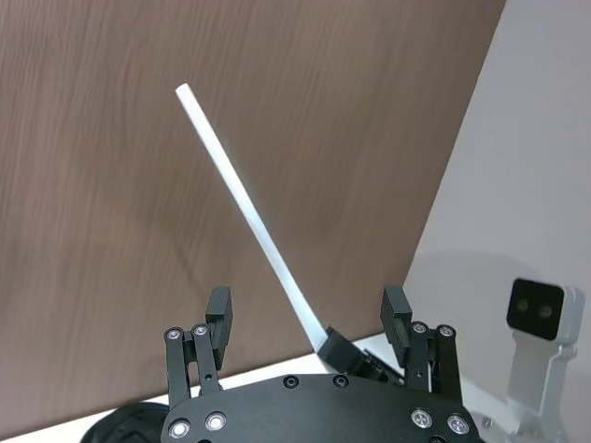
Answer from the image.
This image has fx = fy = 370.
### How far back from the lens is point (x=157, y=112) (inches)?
Roughly 13.2 in

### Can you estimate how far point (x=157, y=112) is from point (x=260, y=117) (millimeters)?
Roughly 119 mm

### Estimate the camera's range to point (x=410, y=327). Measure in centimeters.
Roughly 14.3 cm

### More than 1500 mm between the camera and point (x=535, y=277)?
No

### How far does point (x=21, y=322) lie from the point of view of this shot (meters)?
Roughly 0.311 m

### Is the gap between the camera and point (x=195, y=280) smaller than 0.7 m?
Yes

